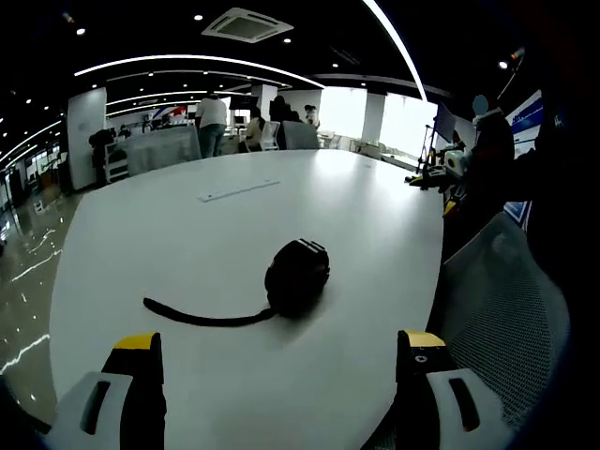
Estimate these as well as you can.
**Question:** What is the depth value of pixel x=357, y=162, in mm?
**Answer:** 1197

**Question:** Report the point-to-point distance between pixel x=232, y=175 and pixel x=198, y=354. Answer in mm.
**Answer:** 657

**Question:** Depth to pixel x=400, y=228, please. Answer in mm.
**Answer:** 474

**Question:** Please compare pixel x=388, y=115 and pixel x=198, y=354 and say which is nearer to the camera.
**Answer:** pixel x=198, y=354

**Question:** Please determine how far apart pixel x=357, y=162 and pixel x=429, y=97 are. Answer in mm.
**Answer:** 5013

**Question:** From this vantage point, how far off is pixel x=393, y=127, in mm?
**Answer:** 4409

